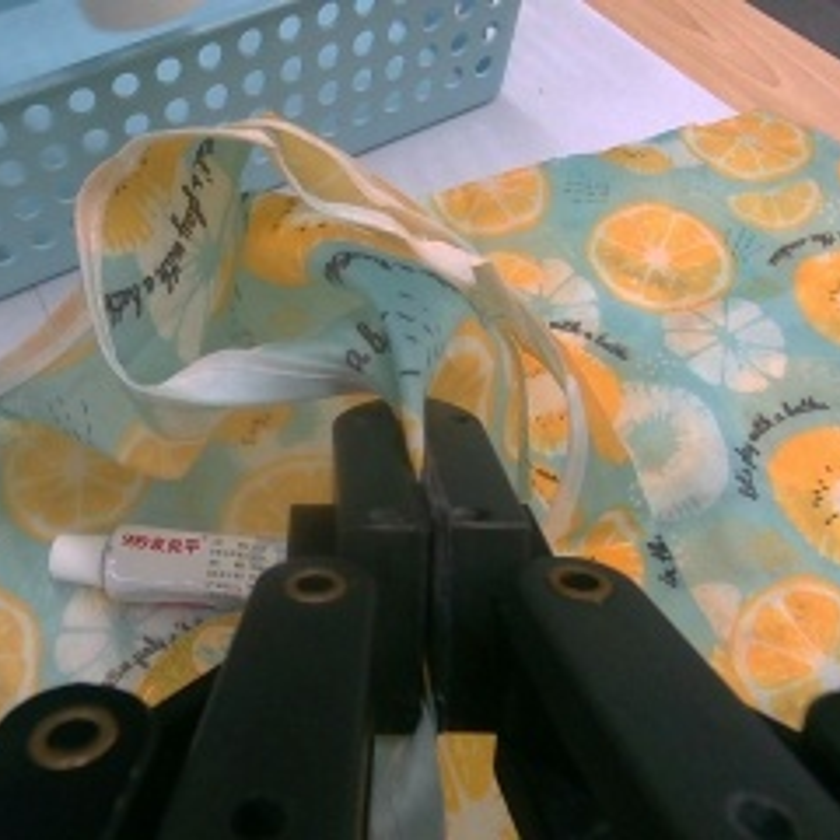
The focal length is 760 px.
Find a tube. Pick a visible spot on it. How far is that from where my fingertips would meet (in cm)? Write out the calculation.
Where the fingertips would meet: pixel (391, 463), depth ≈ 11.2 cm
Tube: pixel (159, 565), depth ≈ 20.6 cm
Ahead = object depth − fingertip depth = 20.6 − 11.2 = 9.4 cm
Right of the fingertips ≈ -5.6 cm
Down from the fingertips ≈ 3.3 cm
Straight-line distance = √(ahead² + right² + down²) = √(9.4² + (-5.6)² + 3.3²) = 11.4 cm
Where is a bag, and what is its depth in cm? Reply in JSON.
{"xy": [712, 330], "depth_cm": 26.1}
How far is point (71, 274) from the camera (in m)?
0.294
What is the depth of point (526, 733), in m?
0.071
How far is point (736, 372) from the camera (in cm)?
25.2
